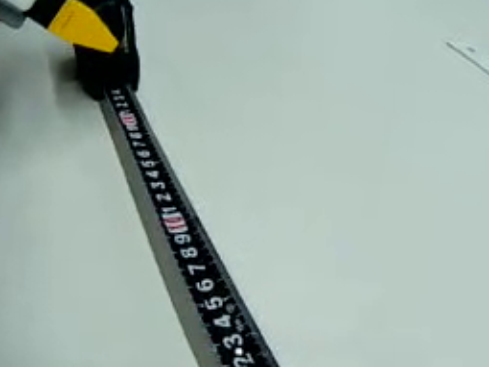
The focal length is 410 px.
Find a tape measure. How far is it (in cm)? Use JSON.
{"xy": [225, 335], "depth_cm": 16.4}
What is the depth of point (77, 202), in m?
0.228
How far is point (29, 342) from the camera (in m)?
0.171
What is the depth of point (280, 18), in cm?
41.4
